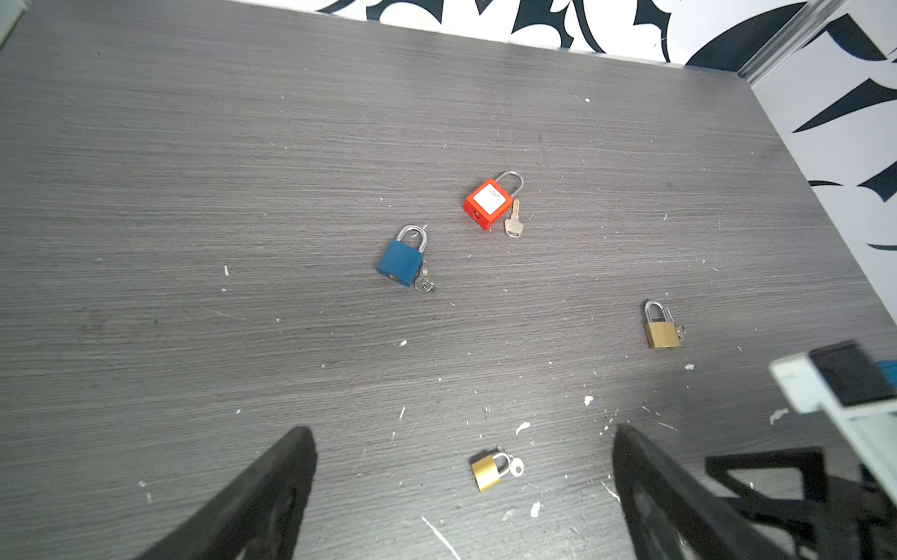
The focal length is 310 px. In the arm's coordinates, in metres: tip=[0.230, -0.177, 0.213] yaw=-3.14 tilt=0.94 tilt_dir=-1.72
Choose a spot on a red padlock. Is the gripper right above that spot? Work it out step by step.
Red padlock: at (487, 203)
Spot straight below the gripper: (409, 439)
Error right in the image ≈ 0.072 m
Error up in the image ≈ 0.226 m
Image right, in the arm's axes = (cos(yaw), sin(yaw)) = (cos(-3.14), sin(-3.14)) = (-1.000, -0.002)
Image up, in the arm's axes = (-sin(yaw), cos(yaw)) = (0.002, -1.000)
Move = error right * image right + error up * image up = 0.072 * (-1.000, -0.002) + 0.226 * (0.002, -1.000) = (-0.072, -0.226) m
Goal = tip + move = (0.230, -0.177) + (-0.072, -0.226) = (0.158, -0.403) m
Length of the move = sqrt((-0.072)^2 + (-0.226)^2) = 0.237 m
Lined up (within 0.02 m)? 0.237 >= 0.02, so no
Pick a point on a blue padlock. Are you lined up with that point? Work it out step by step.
Blue padlock: at (402, 262)
Spot straight below the gripper: (409, 439)
Error right in the image ≈ -0.018 m
Error up in the image ≈ 0.151 m
Image right, in the arm's axes = (cos(yaw), sin(yaw)) = (cos(-3.14), sin(-3.14)) = (-1.000, -0.002)
Image up, in the arm's axes = (-sin(yaw), cos(yaw)) = (0.002, -1.000)
Move = error right * image right + error up * image up = -0.018 * (-1.000, -0.002) + 0.151 * (0.002, -1.000) = (0.018, -0.151) m
Goal = tip + move = (0.230, -0.177) + (0.018, -0.151) = (0.248, -0.328) m
Length of the move = sqrt(0.018^2 + (-0.151)^2) = 0.152 m
Lined up (within 0.02 m)? 0.152 >= 0.02, so no
